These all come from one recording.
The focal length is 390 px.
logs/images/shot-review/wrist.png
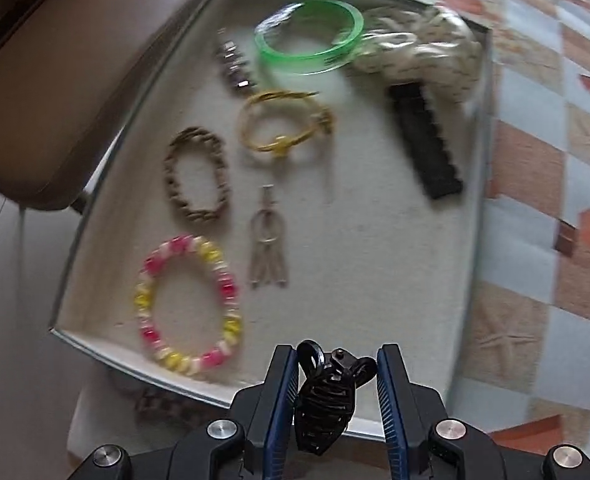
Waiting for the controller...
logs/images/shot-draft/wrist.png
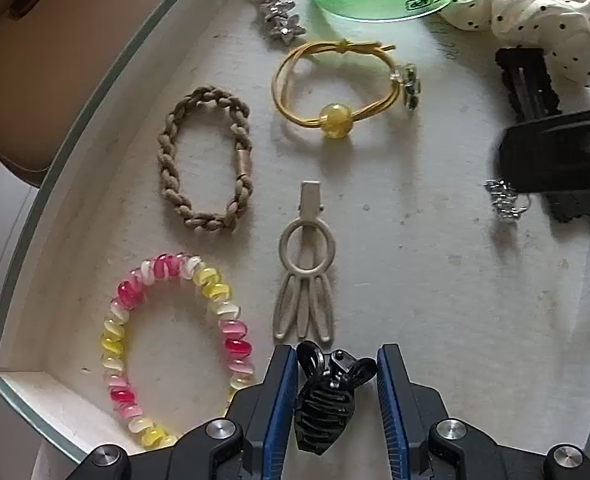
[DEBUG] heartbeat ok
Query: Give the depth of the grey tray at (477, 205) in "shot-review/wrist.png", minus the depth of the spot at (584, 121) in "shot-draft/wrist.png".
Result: 13.6 cm
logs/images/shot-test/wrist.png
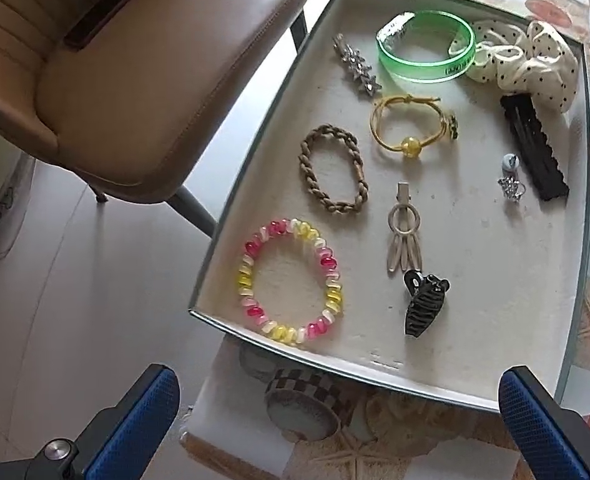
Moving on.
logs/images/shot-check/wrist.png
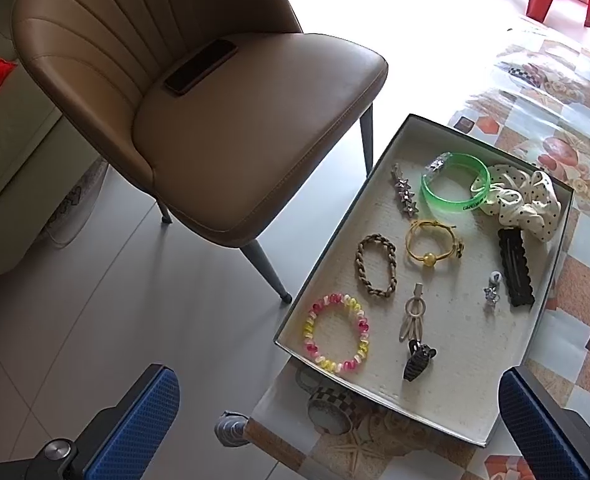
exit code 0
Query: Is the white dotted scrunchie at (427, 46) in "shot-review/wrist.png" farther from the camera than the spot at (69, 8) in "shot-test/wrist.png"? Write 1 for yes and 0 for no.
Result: 0
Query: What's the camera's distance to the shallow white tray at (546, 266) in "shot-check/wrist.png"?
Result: 33.9 cm
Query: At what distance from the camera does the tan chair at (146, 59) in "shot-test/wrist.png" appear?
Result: 48.0 cm
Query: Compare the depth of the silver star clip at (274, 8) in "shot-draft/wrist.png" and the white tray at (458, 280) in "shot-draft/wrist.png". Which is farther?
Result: the silver star clip
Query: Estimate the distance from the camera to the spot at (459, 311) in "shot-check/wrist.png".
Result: 34.1 cm
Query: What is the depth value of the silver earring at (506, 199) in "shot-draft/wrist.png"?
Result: 13.3 cm
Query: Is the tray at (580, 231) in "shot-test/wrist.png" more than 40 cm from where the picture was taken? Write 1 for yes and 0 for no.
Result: 0
